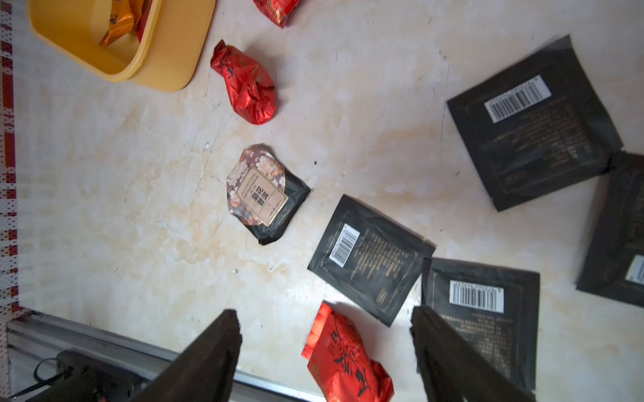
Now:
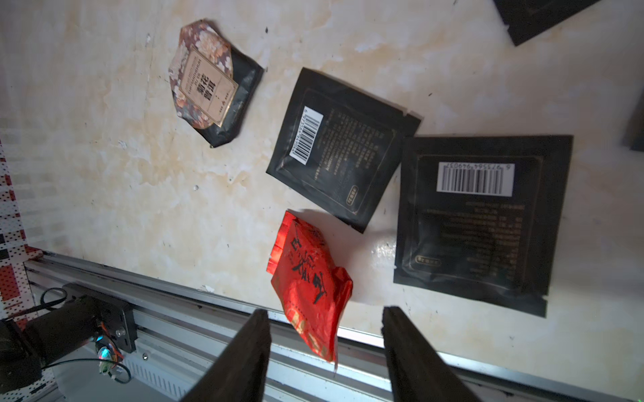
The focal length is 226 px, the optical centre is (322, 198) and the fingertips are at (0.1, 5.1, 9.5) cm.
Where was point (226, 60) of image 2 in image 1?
[280, 178]
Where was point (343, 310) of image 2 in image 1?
out of view
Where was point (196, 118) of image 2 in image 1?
[247, 217]
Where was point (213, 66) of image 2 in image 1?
[268, 181]
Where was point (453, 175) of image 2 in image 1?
[461, 291]
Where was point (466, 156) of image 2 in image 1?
[470, 278]
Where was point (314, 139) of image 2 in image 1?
[351, 249]
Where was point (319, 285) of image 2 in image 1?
[362, 380]
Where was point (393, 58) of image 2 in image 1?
[414, 201]
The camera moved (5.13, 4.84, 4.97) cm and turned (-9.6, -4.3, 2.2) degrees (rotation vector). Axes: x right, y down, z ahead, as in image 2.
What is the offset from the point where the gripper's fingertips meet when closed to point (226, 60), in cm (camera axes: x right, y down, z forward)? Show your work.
Same point in image 1: (280, 178)
Lens distortion: small, but non-square pixels can throw off triangulation
Depth ≈ 18.7 cm
Right of the camera ≈ -8.0 cm
Down from the camera ≈ -10.7 cm
From the fingertips = (right, down, depth) - fingertips = (-8.0, -10.7, 18.7) - (0.1, 5.1, 9.5) = (-8.1, -15.8, 9.2) cm
Would closing now pinch that exact spot? no
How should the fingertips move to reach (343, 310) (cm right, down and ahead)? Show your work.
Same point in image 1: out of view, so can't triangulate
Depth ≈ 12.7 cm
Right of the camera ≈ 1.2 cm
Down from the camera ≈ 5.9 cm
From the fingertips = (right, down, depth) - fingertips = (1.2, 5.9, 12.7) - (0.1, 5.1, 9.5) = (1.1, 0.8, 3.2) cm
Would closing now pinch that exact spot? no
